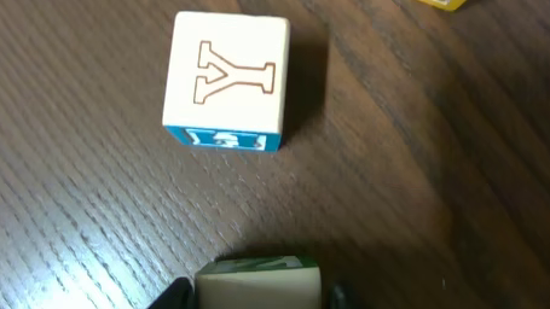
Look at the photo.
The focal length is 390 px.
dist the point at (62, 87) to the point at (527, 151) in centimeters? About 15.2 centimeters.
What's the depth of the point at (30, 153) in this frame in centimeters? About 12.3 centimeters.
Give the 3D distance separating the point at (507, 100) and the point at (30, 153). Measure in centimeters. About 15.5 centimeters.
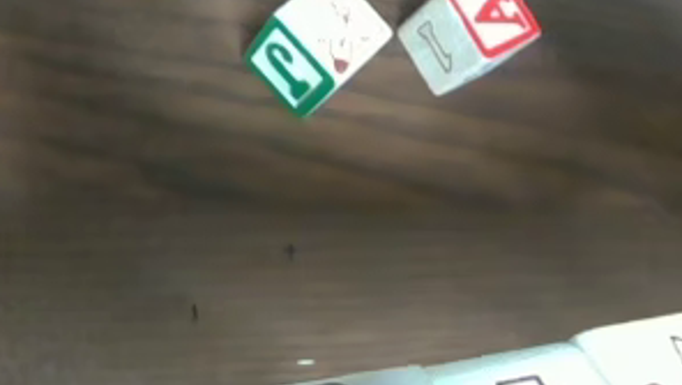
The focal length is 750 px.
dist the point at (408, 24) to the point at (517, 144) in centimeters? About 6.2 centimeters.
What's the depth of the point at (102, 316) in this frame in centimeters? About 20.7 centimeters.
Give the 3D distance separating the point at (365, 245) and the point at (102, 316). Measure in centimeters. About 9.1 centimeters.
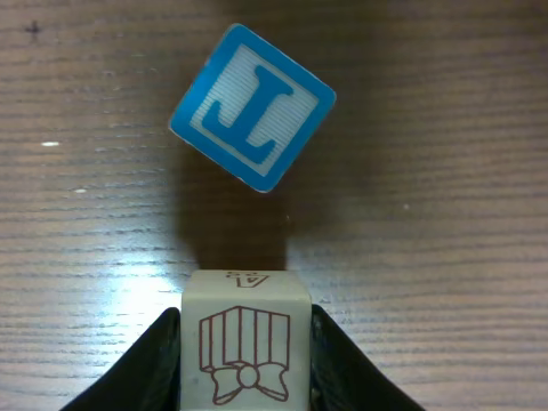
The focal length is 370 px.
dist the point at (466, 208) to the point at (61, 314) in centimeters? About 14.1 centimeters.
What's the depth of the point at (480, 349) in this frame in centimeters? About 13.5 centimeters.
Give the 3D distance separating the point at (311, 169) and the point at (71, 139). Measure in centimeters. About 7.8 centimeters.
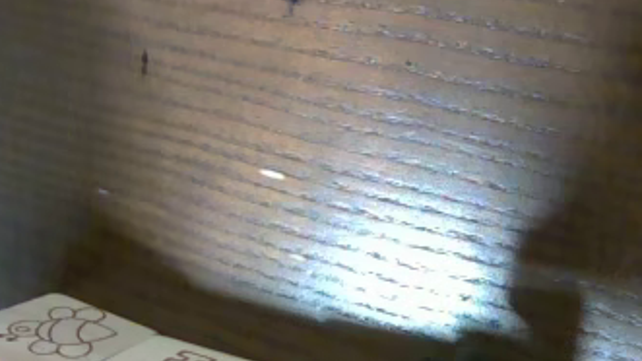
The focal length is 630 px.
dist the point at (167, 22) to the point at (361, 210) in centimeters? About 5.8 centimeters.
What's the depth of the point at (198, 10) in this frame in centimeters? About 13.6 centimeters.
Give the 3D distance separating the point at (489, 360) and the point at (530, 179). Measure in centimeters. About 3.6 centimeters.
